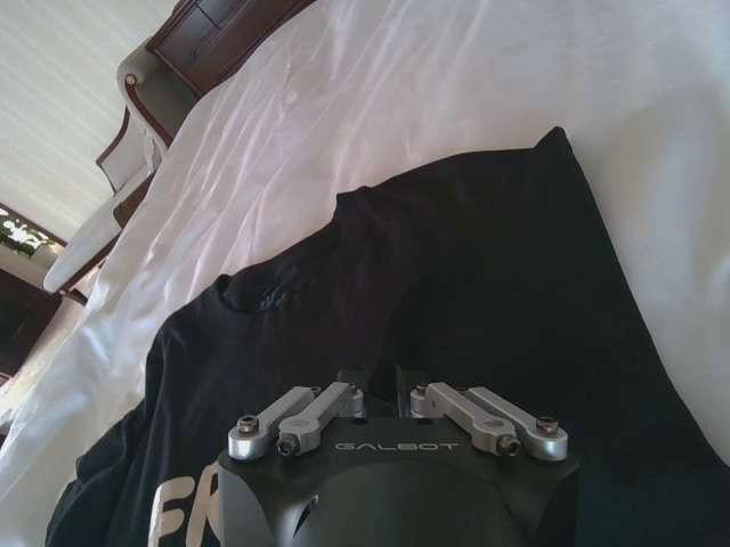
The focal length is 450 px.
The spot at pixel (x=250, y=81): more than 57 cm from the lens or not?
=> Yes
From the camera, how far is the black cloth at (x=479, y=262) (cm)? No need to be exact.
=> 26 cm
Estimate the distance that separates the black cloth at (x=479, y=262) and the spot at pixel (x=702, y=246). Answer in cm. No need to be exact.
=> 10 cm
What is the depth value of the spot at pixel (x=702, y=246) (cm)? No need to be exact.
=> 19 cm
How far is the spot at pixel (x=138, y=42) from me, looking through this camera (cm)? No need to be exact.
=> 291 cm
